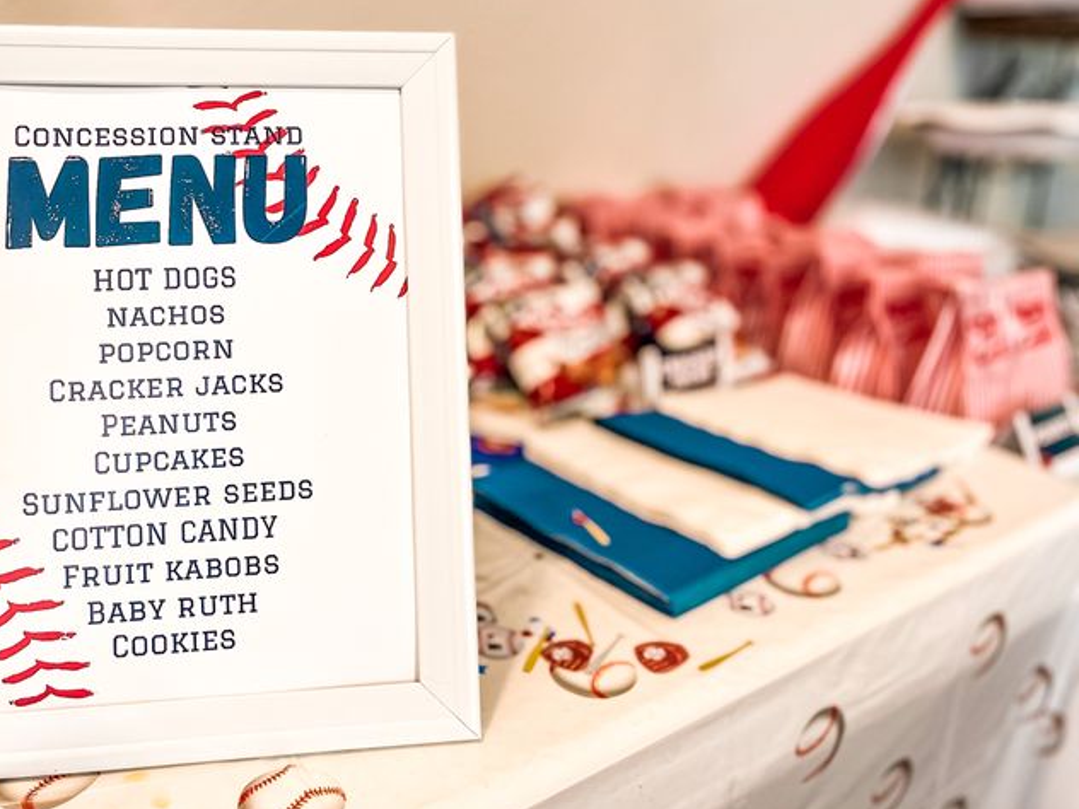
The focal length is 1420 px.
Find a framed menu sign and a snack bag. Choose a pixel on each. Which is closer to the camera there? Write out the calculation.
Framed menu sign: at (149, 401), depth ≈ 61.9 cm
Snack bag: at (562, 343), depth ≈ 91.8 cm
Depths: 61.9 < 91.8
Closer to the camera: framed menu sign
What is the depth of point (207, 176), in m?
0.624
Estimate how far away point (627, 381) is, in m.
0.944
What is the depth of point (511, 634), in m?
0.697
